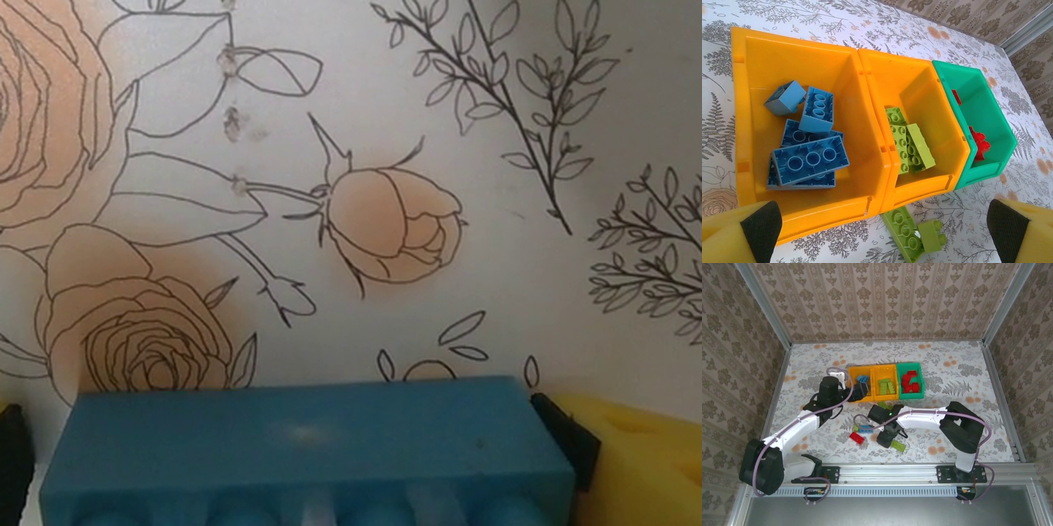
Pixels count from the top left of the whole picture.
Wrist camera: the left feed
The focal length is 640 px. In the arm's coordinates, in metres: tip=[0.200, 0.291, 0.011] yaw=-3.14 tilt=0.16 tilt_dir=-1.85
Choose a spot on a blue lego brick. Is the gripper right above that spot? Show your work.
Blue lego brick: at (298, 449)
Spot straight below the gripper: (277, 428)
Gap right in the picture ≈ 0.002 m
Gap up in the picture ≈ 0.007 m (measured in the arm's xy plane; from this camera angle, the point appears below the landing spot)
Picture right, in the arm's axes = (cos(yaw), sin(yaw)) = (cos(-3.14), sin(-3.14)) = (-1.000, -0.002)
Picture up, in the arm's axes = (-sin(yaw), cos(yaw)) = (0.002, -1.000)
Move = gap right × picture right + gap up × picture up = 0.002 × (-1.000, -0.002) + 0.007 × (0.002, -1.000) = (-0.002, -0.007) m
Goal = tip + move = (0.200, 0.291) + (-0.002, -0.007) = (0.198, 0.284) m
Distance to move = √((-0.002)² + (-0.007)²) = 0.007 m
Lined up (within 0.02 m)? 0.007 < 0.02, so yes
